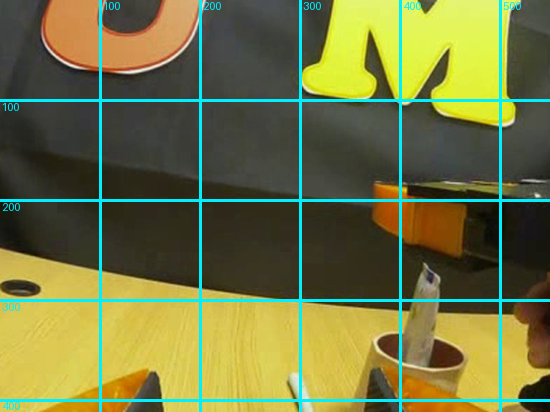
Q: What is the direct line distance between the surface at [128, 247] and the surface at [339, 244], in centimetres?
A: about 31.4 cm
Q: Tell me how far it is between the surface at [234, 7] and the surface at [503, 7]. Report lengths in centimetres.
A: about 46.0 cm
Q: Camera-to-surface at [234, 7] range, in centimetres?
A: about 63.0 cm
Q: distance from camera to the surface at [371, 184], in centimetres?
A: about 64.0 cm
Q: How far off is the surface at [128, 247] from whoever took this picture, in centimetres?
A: about 64.1 cm
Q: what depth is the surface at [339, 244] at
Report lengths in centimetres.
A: about 65.2 cm
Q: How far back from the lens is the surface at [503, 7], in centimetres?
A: about 62.7 cm
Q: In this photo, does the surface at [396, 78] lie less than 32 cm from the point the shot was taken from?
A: no
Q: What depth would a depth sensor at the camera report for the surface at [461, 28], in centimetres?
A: about 62.9 cm
